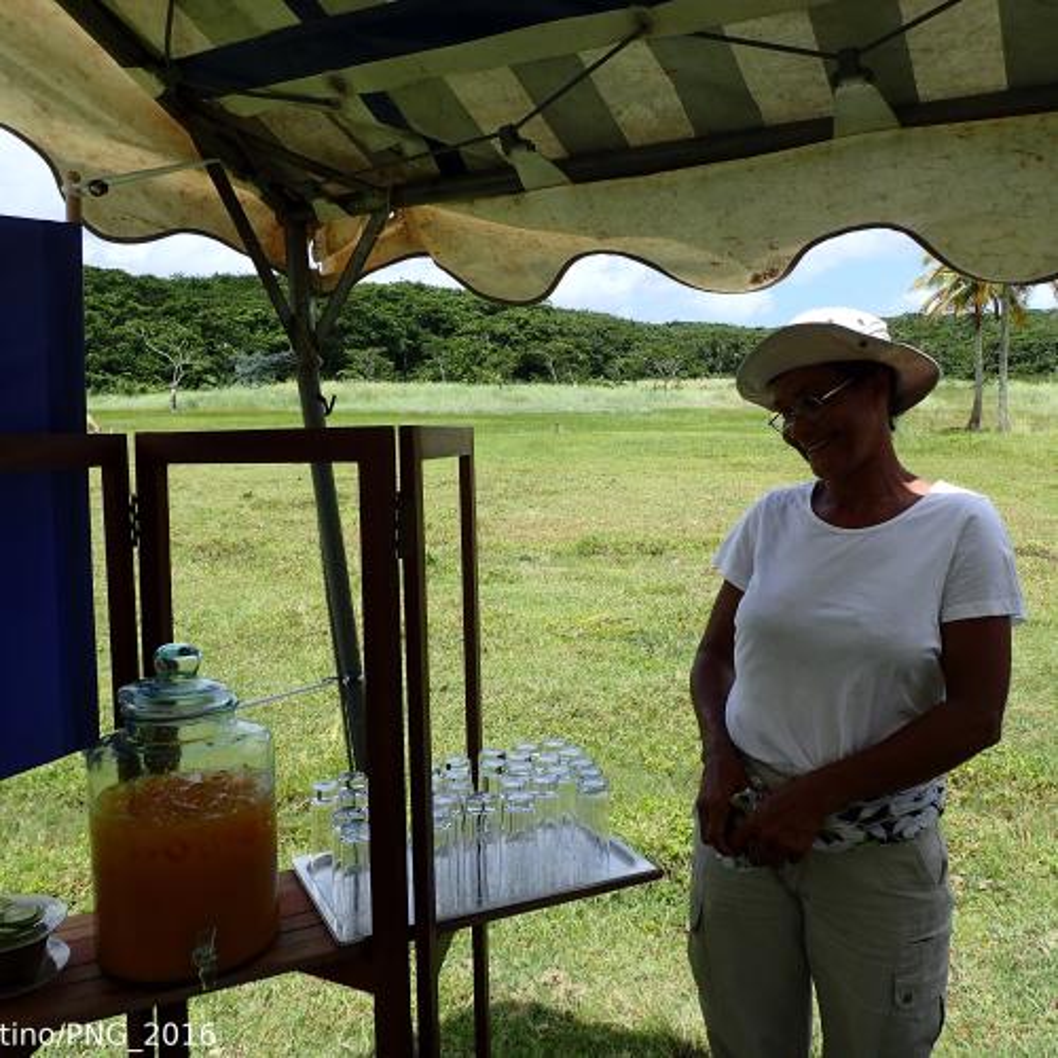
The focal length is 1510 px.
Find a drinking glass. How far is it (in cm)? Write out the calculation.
Position in the image: (352, 874)
Opposite edges: (352, 809), (352, 938)
Size in pixels = 938 - 809 = 129 px
Physical size: about 16.5 cm
Depth = focal length * physical size / size in pixels = 1510 * 16.5 / 129 = 193.1 cm
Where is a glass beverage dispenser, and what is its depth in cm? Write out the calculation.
Position in the image: (180, 830)
Opposite edges: (180, 978), (185, 644)
Size in pixels = sqrt((185 - 180)^2 + (978 - 644)^2) = 334 px
Physical size: about 39.0 cm
Depth = focal length * physical size / size in pixels = 1510 * 39.0 / 334 = 176.3 cm
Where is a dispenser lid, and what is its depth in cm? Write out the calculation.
Position in the image: (174, 690)
Opposite edges: (119, 699), (223, 684)
Size in pixels = sqrt((223 - 119)^2 + (699 - 684)^2) = 105 px
Physical size: about 12.1 cm
Depth = focal length * physical size / size in pixels = 1510 * 12.1 / 105 = 174.0 cm
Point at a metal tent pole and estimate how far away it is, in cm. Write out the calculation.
Position in the image: (316, 420)
Opposite edges: (286, 216), (362, 767)
Size in pixels = sqrt((362 - 286)^2 + (767 - 216)^2) = 556 px
Physical size: about 107.6 cm
Depth = focal length * physical size / size in pixels = 1510 * 107.6 / 556 = 292.2 cm
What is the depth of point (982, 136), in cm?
236.4
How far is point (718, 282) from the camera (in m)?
2.77
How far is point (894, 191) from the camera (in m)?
2.45
